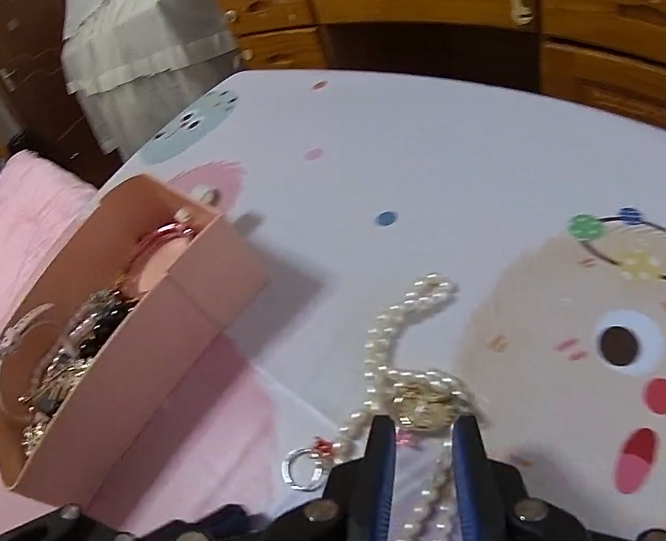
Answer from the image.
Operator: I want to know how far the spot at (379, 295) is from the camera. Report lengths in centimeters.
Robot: ~18.8 centimeters.
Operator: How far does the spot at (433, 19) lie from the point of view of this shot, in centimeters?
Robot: ~65.3 centimeters.
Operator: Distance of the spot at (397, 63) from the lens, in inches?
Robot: ~34.0 inches.
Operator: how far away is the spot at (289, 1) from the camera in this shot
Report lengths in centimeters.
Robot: ~82.8 centimeters.
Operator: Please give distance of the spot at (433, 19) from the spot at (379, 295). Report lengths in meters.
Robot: ~0.671 meters.
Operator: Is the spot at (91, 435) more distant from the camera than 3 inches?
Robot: Yep.
